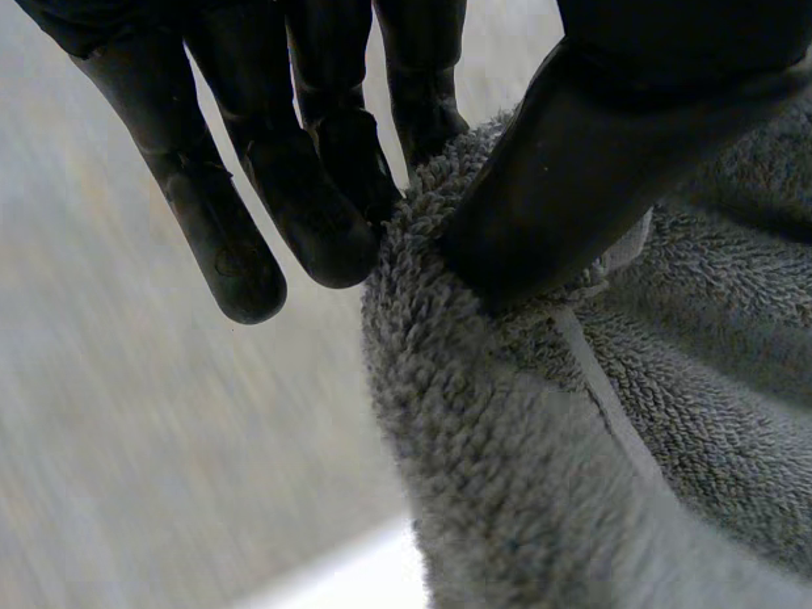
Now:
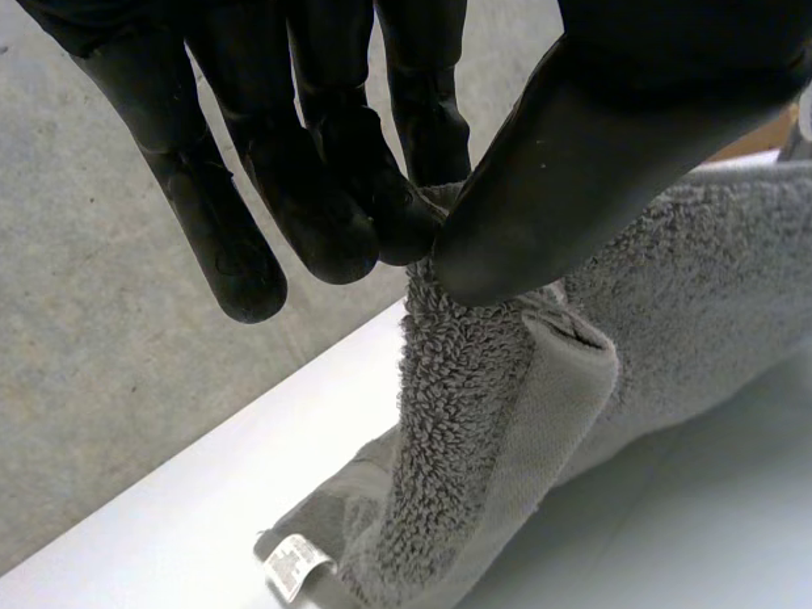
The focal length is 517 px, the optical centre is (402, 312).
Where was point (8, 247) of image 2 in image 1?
[236, 332]
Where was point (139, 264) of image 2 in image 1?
[355, 360]
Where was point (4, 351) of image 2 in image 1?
[215, 441]
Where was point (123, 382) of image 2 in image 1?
[319, 489]
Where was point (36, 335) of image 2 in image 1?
[245, 427]
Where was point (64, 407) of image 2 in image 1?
[259, 509]
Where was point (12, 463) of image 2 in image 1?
[202, 562]
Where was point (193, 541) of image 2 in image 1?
out of view
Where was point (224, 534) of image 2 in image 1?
out of view
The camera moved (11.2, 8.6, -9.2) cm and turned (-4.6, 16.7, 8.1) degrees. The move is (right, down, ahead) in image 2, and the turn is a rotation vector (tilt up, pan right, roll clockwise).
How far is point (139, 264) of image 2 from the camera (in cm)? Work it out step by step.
Match in image 1: (355, 360)
Lens distortion: small
Without the rotation = (355, 360) rotated by (4.6, -16.7, -8.1) degrees = (200, 338)
Shift in y = 338 - 264 = 74 px
Pixels from centre = 338 - 312 = 26 px
Depth = (focal length * move down - pixels from centre * move ahead) / shift = (517 * 8.6 - 26 * (-9.2)) / 74 = (4446.2 - (-239.2)) / 74 = 4685.4 / 74 = 63.3 cm
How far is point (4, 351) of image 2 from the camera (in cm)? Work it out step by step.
Match in image 1: (215, 441)
Lens distortion: small
Without the rotation = (215, 441) rotated by (4.6, -16.7, -8.1) degrees = (47, 455)
Shift in y = 455 - 351 = 104 px
Pixels from centre = 455 - 312 = 143 px
Depth = (focal length * move down - pixels from centre * move ahead) / shift = (517 * 8.6 - 143 * (-9.2)) / 104 = (4446.2 - (-1315.6)) / 104 = 5761.8 / 104 = 55.4 cm
